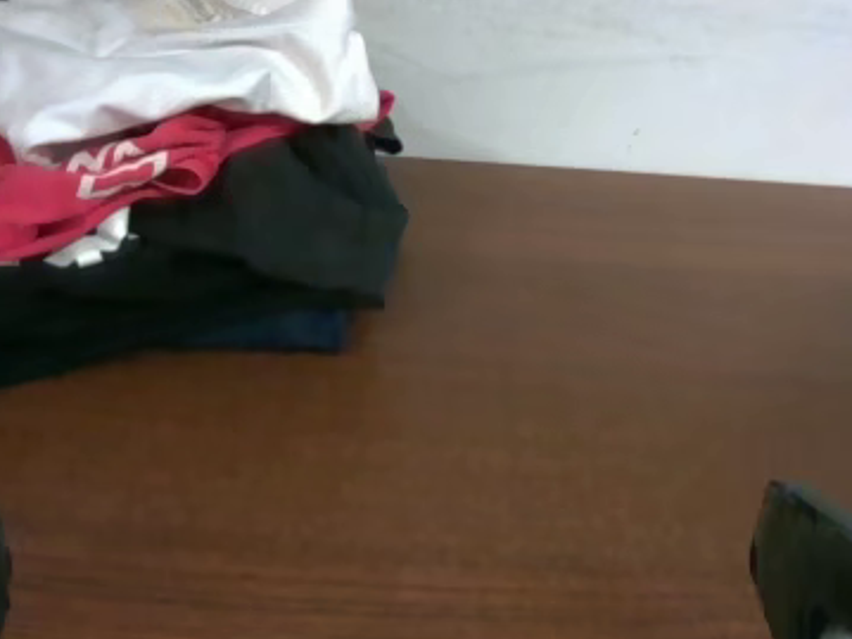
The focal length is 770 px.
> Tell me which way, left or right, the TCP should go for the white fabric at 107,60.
Left
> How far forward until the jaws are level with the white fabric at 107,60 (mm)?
~308 mm
